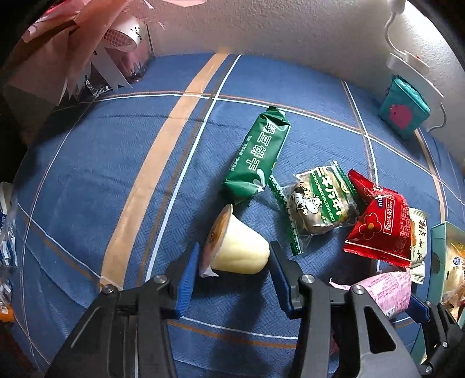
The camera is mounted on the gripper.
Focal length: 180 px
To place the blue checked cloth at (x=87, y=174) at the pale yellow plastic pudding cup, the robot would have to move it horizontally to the right in the image.
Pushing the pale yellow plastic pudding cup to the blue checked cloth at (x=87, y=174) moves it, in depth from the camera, farther
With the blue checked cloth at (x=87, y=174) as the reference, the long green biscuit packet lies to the right in the picture.
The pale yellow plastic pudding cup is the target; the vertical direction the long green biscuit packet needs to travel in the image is down.
